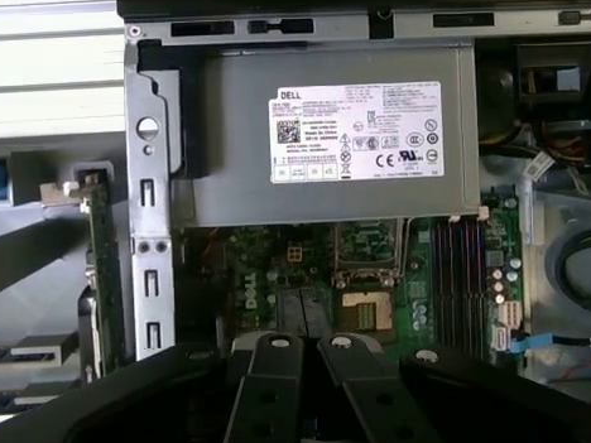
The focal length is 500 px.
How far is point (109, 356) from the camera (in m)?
0.30
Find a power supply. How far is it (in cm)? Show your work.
Location: (330, 140)
Edge pixels: (205, 136), (476, 126)
Apparent size = sqrt((476 - 205)^2 + (136 - 126)^2) = 271 px
True size: about 12.2 cm
Distance from the camera = focal length * true size / apparent size = 500 * 12.2 / 271 = 22.5 cm
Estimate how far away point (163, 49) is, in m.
0.21
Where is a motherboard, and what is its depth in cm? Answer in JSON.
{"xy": [277, 280], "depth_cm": 36.6}
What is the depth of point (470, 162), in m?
0.23
